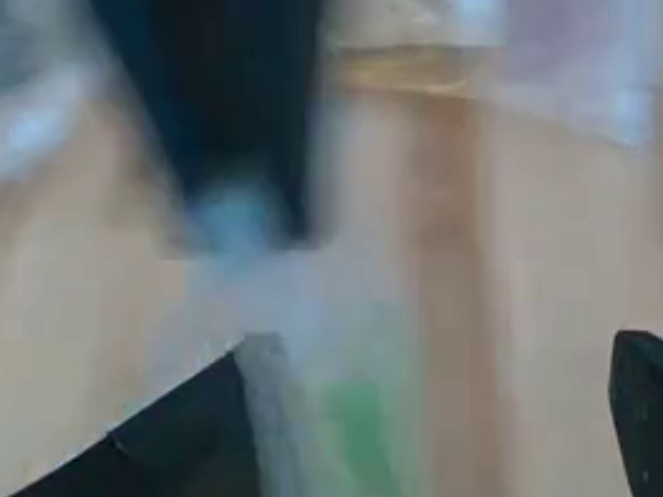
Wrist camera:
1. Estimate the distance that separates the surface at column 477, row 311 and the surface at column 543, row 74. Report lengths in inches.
Roughly 4.7 in.
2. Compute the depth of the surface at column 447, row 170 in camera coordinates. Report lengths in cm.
Roughly 33.3 cm.
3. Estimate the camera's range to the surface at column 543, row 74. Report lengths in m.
Roughly 0.352 m.
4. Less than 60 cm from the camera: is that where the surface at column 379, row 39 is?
Yes.
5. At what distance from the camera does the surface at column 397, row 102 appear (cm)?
Roughly 35.5 cm.
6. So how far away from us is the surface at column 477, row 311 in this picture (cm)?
Roughly 29.5 cm.
